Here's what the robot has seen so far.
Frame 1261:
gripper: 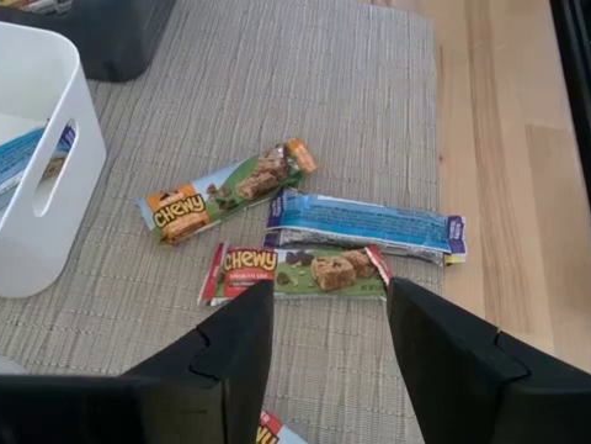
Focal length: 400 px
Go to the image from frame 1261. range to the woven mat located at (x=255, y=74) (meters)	0.32
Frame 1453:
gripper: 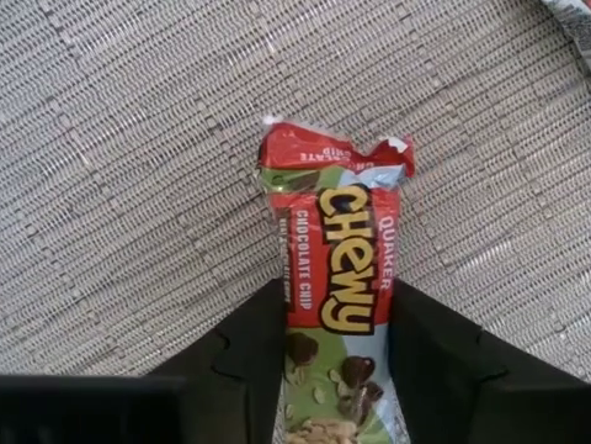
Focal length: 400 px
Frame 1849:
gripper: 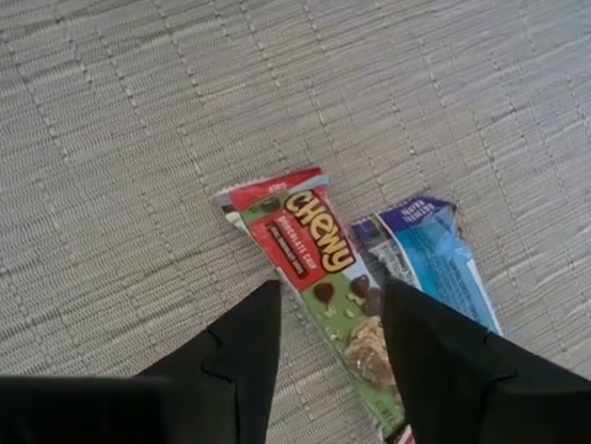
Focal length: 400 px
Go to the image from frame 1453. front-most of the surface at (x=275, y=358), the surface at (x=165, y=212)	surface at (x=275, y=358)
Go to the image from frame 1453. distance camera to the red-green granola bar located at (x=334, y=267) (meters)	0.09
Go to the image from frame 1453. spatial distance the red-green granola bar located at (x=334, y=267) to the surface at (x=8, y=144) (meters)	0.09
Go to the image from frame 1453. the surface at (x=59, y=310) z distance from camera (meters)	0.11
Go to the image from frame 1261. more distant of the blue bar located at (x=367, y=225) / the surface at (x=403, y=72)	surface at (x=403, y=72)
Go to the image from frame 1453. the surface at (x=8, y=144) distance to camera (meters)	0.10
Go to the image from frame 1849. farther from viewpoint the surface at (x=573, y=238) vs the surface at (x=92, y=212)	surface at (x=573, y=238)
